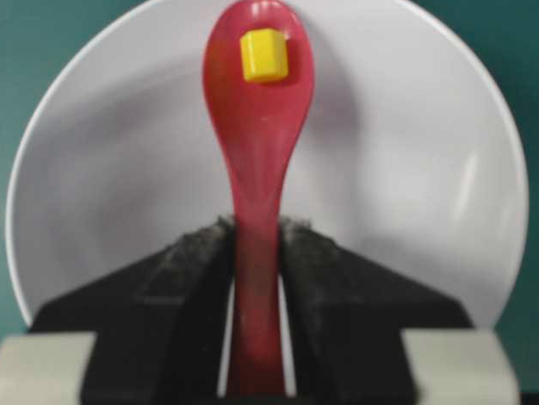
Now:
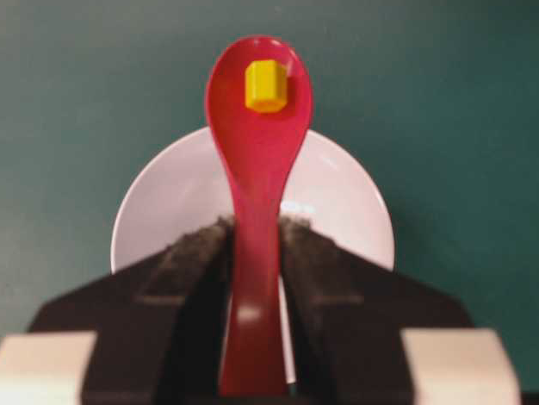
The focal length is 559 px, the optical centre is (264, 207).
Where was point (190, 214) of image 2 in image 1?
[139, 160]
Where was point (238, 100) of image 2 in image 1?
moved
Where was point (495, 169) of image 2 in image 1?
out of view
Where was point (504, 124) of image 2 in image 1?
out of view
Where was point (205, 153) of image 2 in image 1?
[134, 61]
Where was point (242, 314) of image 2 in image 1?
moved
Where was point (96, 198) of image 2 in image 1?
[4, 146]
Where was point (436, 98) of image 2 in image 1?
out of view
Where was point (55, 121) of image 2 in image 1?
out of view
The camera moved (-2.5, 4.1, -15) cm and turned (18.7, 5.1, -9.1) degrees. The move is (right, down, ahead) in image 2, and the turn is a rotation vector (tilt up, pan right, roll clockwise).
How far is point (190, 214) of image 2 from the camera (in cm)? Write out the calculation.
Match in image 1: (139, 160)
Lens distortion: small
Corrected for the turn = (139, 160) rotated by (-18.7, -5.1, 9.1) degrees = (77, 321)
Parallax in x = 77 − 190 = -113 px
Pixels from centre = 77 − 264 = -187 px
Depth = (focal length × move right − pixels from centre × move ahead) ÷ parallax = (559 × (-2.5) − (-187) × (-15)) ÷ (-113) = (-1397.5 − 2805) ÷ (-113) = -4202.5 ÷ (-113) = 37.2 cm
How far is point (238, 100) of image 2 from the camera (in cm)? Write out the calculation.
Match in image 1: it moved, so can't triangulate
Depth by eye ≈ 17.8 cm
